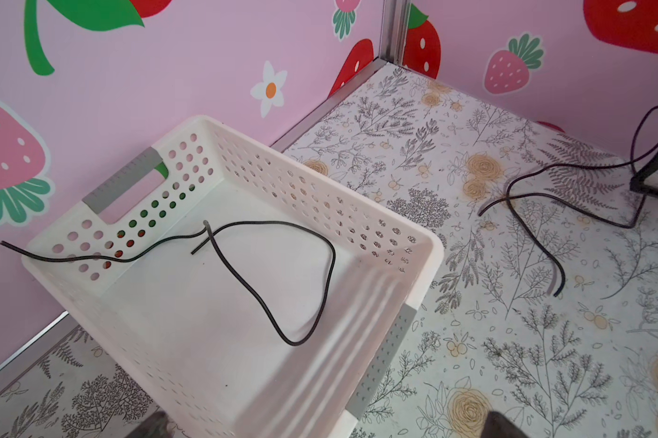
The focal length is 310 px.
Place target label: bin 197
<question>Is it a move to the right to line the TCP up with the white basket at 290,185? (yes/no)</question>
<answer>no</answer>
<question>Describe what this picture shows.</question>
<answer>A white basket with a black cable in it sits on a floral-patterned surface beside pink walls decorated with strawberries, with more black cable lying to the right.</answer>
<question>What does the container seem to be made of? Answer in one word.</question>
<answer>Plastic</answer>
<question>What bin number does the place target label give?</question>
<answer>The label gives bin number 197.</answer>
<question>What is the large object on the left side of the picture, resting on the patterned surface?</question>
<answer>A white basket</answer>
